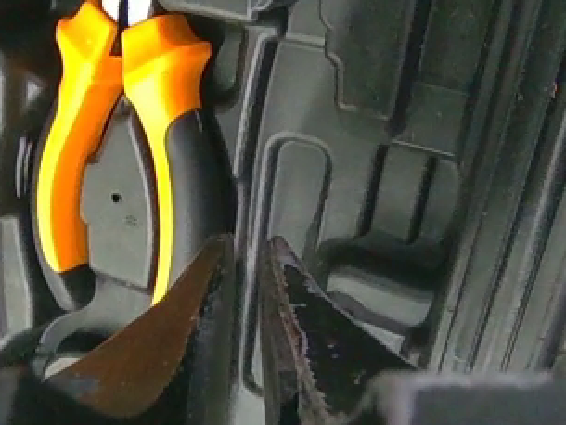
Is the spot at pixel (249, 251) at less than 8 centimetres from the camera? No.
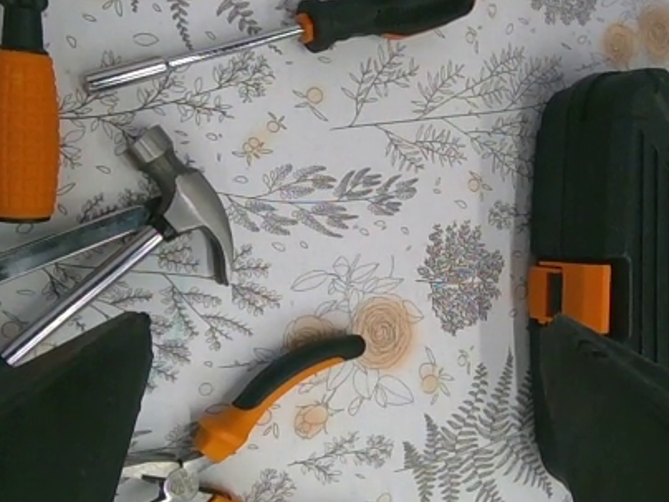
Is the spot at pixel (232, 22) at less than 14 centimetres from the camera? No.
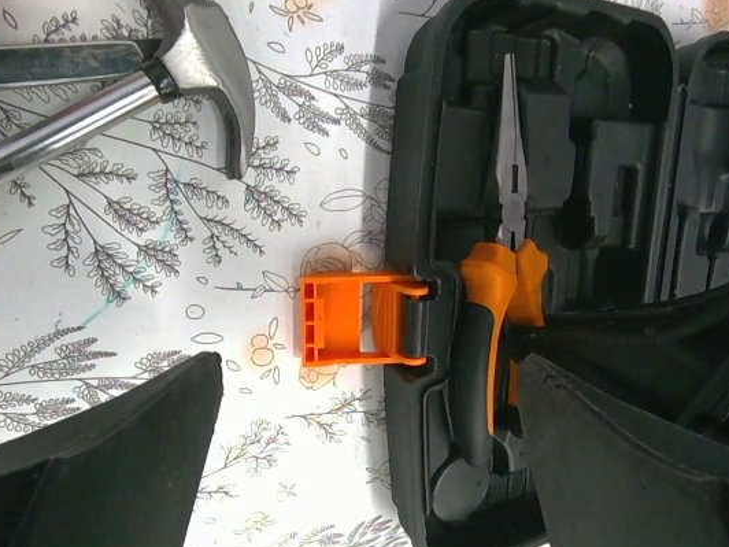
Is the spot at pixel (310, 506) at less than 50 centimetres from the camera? Yes.
